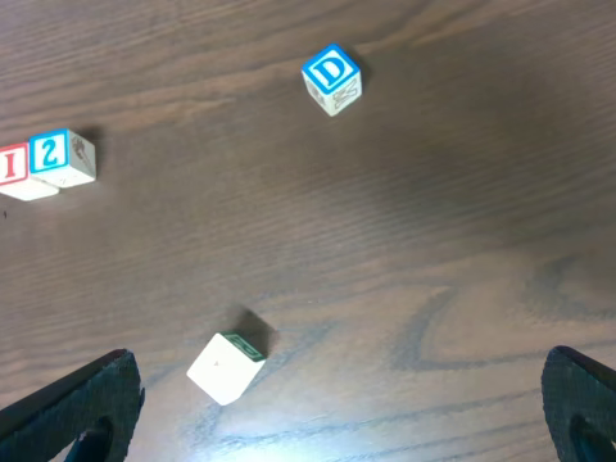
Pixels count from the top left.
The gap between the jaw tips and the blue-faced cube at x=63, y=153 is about 28 centimeters.
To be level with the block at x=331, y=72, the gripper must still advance 23 centimeters.
